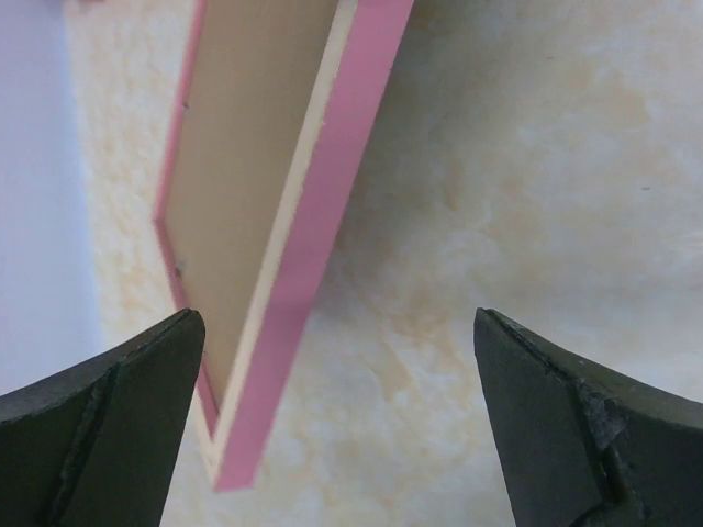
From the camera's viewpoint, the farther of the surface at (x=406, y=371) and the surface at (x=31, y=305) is the surface at (x=31, y=305).
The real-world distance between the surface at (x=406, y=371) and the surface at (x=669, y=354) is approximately 14.6 cm.
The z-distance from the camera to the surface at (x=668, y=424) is 6.6 cm.
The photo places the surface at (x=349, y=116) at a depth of 16.3 cm.
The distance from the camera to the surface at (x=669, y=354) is 22.0 cm.
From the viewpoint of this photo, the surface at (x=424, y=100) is 29.3 cm away.
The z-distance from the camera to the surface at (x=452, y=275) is 28.7 cm.
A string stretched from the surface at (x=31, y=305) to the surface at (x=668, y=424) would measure 68.8 cm.
